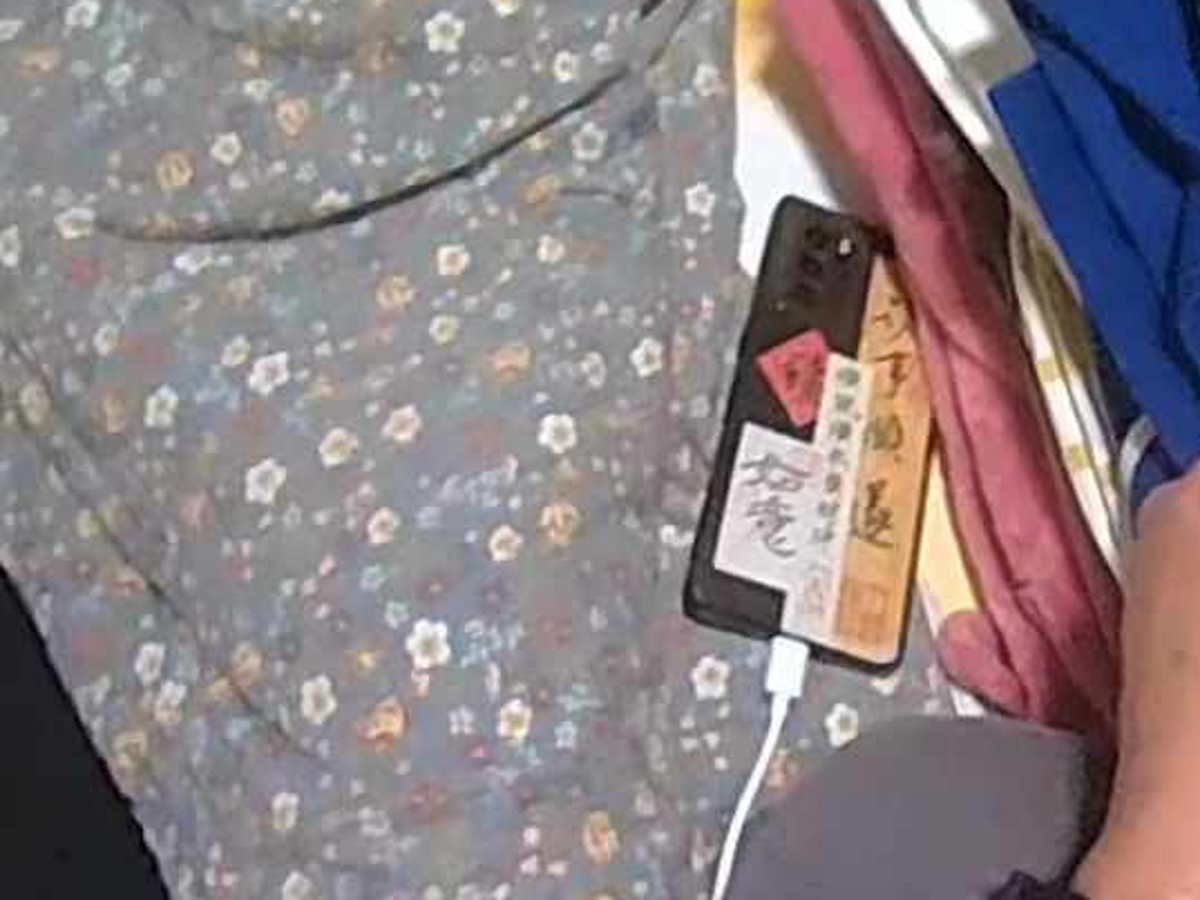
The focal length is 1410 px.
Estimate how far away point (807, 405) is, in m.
0.476
